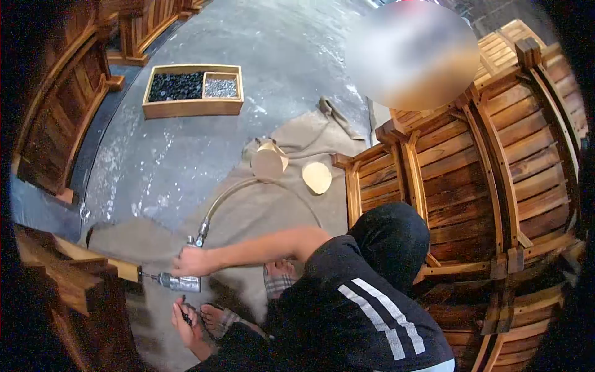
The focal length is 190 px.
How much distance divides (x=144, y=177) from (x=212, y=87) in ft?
1.29

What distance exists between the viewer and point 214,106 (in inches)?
22.41

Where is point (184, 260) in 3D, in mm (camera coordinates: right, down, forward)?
(-295, 198, 380)

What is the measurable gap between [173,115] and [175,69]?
20.2cm

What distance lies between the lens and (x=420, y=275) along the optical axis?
1.370ft

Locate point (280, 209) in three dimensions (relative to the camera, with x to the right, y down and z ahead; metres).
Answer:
(-0.074, 0.097, 0.636)

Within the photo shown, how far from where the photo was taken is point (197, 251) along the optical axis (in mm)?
386

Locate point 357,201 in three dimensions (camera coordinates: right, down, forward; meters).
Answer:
(0.230, 0.088, 0.786)

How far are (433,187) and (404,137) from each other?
0.20m

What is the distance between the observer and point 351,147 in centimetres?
91.7

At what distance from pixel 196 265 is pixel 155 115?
498 millimetres

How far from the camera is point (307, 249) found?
33.1cm

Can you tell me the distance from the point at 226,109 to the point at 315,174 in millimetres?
405

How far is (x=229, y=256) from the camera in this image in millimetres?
377

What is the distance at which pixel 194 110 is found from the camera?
1.783ft

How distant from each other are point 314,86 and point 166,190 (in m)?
0.87

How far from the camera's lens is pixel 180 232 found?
453 mm

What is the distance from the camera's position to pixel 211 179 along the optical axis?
549 mm
